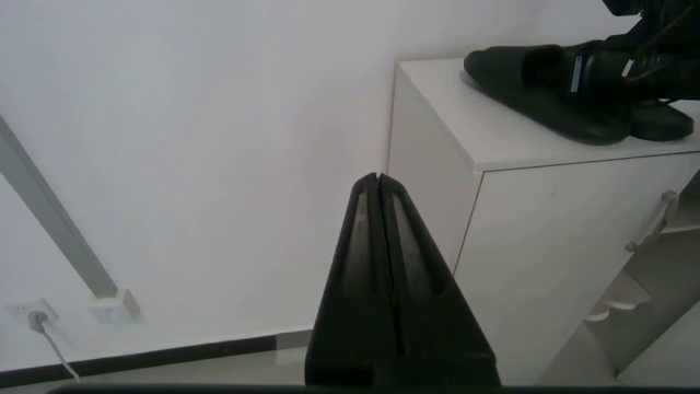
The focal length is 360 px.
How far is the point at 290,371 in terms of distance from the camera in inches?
37.38

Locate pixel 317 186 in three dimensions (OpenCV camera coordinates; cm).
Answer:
(-5.9, -2.6, 68.0)

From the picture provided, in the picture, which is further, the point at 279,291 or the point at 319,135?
the point at 279,291

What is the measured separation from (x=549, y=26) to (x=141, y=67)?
2.045 feet

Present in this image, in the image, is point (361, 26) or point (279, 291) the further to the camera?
point (279, 291)

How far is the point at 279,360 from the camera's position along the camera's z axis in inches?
38.14

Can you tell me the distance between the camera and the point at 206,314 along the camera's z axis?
2.831ft

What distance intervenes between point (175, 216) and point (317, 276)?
34.0cm

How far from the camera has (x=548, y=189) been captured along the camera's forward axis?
380 mm

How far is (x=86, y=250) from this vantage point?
2.212 ft

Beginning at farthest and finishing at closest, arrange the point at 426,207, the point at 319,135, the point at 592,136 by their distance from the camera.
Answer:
1. the point at 319,135
2. the point at 426,207
3. the point at 592,136

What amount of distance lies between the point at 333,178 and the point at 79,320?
2.188ft

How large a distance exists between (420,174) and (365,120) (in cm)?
16.8

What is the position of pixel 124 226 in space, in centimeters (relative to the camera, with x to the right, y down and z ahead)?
(-41.9, 4.8, 66.0)

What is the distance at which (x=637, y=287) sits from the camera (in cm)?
74.2

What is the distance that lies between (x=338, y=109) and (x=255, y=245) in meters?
0.34

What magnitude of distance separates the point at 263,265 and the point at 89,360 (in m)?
0.54

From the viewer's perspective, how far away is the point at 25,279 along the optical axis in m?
0.69

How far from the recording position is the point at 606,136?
0.35 m

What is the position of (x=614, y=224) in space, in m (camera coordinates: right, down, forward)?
(0.332, 0.031, 0.442)

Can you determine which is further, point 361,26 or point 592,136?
point 361,26

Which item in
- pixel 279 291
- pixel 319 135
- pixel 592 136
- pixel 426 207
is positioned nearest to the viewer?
pixel 592 136

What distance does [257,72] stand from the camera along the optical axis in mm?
532
